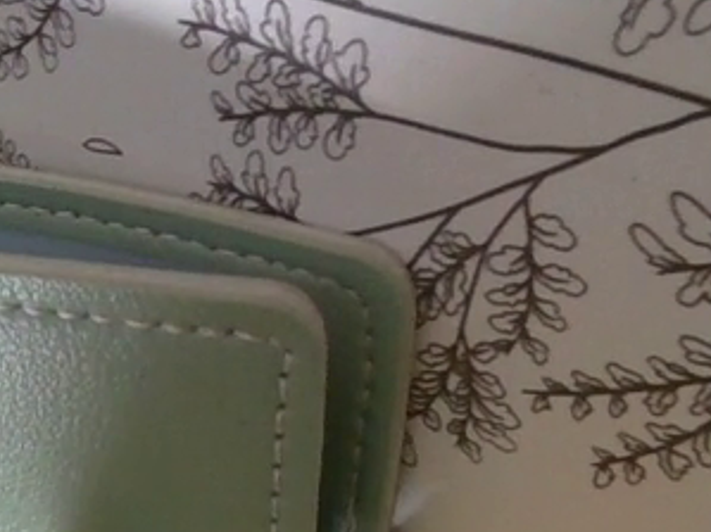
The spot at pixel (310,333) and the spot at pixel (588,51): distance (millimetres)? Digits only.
30
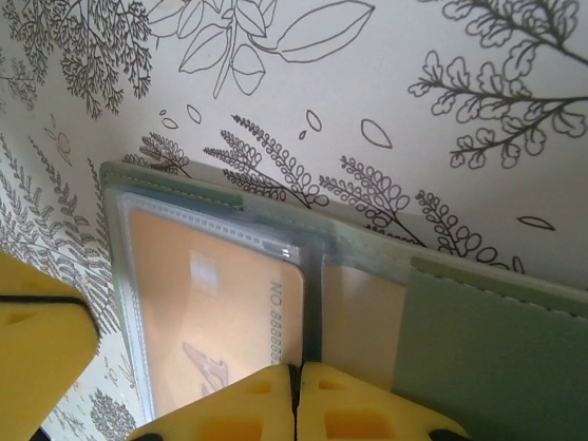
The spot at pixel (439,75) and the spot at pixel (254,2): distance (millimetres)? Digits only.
39
